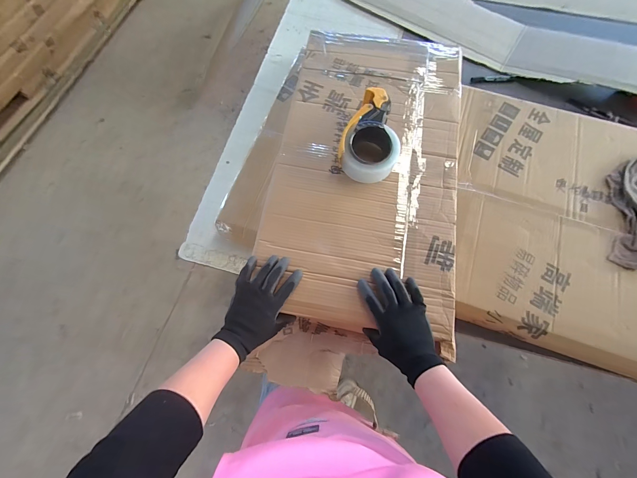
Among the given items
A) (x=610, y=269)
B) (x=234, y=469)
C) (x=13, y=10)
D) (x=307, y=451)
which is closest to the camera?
(x=234, y=469)

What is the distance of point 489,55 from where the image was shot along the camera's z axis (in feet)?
2.755

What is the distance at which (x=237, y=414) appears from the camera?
3.817 feet

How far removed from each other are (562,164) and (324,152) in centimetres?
56.0

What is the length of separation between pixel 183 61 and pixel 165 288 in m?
1.529

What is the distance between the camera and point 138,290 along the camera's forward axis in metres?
1.304

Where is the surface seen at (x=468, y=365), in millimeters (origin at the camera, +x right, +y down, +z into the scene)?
(621, 526, 1117)

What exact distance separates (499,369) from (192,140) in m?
1.901

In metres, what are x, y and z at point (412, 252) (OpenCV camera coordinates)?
(0.173, 0.025, 0.498)

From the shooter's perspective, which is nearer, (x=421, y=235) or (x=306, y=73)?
(x=421, y=235)

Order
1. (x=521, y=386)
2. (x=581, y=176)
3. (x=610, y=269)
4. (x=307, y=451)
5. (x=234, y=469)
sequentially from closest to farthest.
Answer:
(x=234, y=469) < (x=307, y=451) < (x=610, y=269) < (x=581, y=176) < (x=521, y=386)

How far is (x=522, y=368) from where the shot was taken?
116.5 cm

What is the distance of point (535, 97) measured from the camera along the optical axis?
0.772 m

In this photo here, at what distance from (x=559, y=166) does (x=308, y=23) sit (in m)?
0.847

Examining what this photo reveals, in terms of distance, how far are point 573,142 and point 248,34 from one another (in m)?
1.976

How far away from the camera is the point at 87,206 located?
4.735 feet

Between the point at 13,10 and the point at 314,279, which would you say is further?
the point at 13,10

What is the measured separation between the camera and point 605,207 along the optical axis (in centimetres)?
59.3

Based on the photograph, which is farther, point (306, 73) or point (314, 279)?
point (306, 73)

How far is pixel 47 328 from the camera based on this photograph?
4.181 feet

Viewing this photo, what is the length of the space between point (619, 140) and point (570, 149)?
119 mm

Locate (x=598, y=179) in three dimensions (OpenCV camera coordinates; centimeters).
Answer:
(64.2, -13.7, 61.7)

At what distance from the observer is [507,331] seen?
0.527 metres
